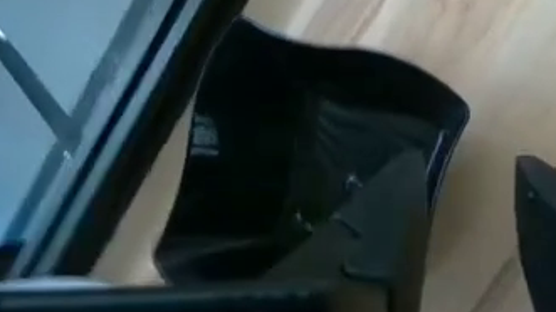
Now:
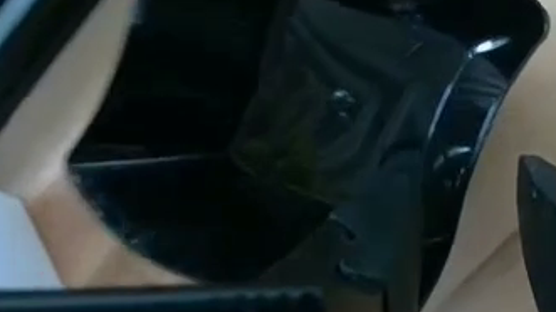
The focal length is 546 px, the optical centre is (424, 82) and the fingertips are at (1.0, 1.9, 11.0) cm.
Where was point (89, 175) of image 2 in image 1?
[172, 264]
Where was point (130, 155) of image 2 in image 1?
[202, 244]
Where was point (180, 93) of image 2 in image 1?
[229, 194]
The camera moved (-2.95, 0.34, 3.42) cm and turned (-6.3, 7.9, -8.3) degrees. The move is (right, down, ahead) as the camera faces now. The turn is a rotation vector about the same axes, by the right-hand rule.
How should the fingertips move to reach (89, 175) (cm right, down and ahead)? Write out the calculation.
Same point in image 1: (172, 264)
Lens distortion: small
Corrected for the turn = (172, 264) rotated by (6.3, -7.9, 8.3) degrees = (61, 166)
Shift in x = 61 − 89 = -28 px
Pixels from centre = 61 − 424 = -363 px
Depth = (focal length × move right − pixels from centre × move ahead) / shift = (546 × (-2.95) − (-363) × 3.42) / (-28) = (-1610.7 − (-1241.46)) / (-28) = -369.24 / (-28) = 13.2 cm
Right of the camera = (x − centre x) × depth / focal length = (89 − 424) × 13.2 / 546 = -8.1 cm
Down from the camera = (y − centre y) × depth / focal length = (175 − 82) × 13.2 / 546 = 2.2 cm
From the fingertips = (right, down, depth) − fingertips = (-8.1, 2.2, 13.2) − (1.0, 1.9, 11.0) = (-9.1, 0.3, 2.2) cm
Between the fingers? no
